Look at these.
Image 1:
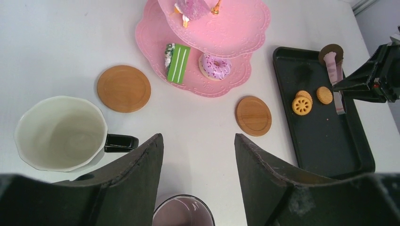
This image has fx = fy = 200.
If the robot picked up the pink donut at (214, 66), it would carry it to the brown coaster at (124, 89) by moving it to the left in the frame.
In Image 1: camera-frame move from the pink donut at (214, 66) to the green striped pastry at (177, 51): 0.07 m left, 0.02 m up and 0.03 m back
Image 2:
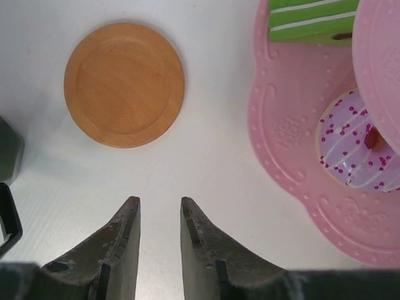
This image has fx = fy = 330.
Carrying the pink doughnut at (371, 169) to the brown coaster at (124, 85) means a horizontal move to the left in the frame.
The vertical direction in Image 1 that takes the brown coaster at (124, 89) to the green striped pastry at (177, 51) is up.
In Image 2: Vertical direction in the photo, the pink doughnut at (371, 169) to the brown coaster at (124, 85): up.
